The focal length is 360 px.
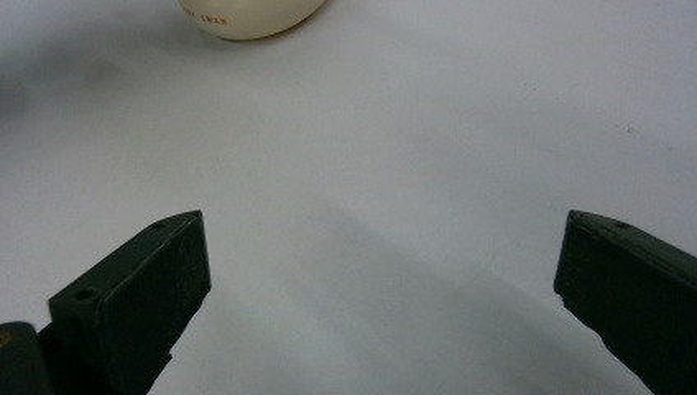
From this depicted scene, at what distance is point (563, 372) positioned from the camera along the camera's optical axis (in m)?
0.108

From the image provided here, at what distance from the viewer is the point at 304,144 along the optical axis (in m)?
0.172

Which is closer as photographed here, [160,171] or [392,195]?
[392,195]

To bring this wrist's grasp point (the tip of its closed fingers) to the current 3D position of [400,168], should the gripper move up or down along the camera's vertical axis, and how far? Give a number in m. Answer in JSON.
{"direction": "up", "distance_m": 0.019}

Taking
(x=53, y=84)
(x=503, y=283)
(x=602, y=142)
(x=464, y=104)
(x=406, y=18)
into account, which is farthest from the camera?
(x=53, y=84)

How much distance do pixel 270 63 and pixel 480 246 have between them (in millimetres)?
154

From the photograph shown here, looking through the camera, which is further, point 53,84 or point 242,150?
point 53,84

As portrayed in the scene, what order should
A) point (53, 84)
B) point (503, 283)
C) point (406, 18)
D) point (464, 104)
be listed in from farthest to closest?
1. point (53, 84)
2. point (406, 18)
3. point (464, 104)
4. point (503, 283)

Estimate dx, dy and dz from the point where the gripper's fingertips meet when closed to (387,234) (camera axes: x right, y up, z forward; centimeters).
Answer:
(0.7, -0.8, 2.9)

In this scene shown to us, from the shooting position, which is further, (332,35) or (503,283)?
(332,35)

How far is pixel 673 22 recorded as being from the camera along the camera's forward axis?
170 millimetres

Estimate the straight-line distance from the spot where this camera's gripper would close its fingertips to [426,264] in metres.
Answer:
0.034

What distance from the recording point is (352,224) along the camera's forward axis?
14.6cm

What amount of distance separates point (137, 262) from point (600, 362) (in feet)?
0.423

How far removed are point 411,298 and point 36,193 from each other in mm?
201

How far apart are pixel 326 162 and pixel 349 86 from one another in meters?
0.048

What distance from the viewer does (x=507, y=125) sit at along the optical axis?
0.157 m

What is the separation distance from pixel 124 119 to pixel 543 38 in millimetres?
233

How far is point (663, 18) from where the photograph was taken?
172mm

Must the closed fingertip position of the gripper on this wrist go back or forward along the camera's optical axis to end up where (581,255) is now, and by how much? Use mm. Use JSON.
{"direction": "back", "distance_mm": 34}

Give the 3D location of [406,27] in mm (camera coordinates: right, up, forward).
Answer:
(34, 97, 203)

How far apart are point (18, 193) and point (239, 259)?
0.142 metres

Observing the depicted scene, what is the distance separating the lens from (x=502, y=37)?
0.608ft

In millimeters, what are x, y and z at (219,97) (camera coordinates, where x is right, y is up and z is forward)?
(-72, 56, 200)

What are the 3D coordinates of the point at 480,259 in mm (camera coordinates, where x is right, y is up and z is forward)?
(48, -23, 130)

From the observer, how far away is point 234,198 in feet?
0.536

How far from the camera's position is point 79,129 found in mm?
209
